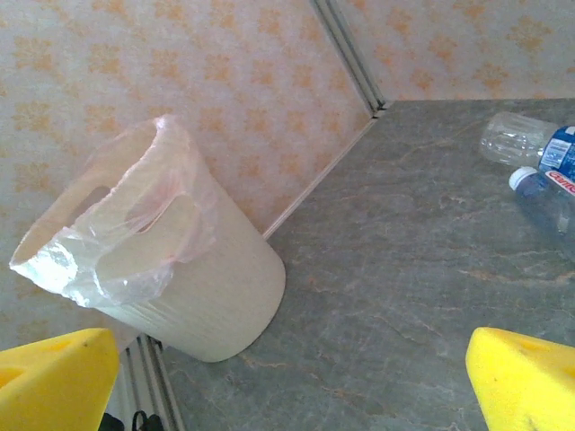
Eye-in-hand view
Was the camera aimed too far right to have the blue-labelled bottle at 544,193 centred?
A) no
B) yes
A
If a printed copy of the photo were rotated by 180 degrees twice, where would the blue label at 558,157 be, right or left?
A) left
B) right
B
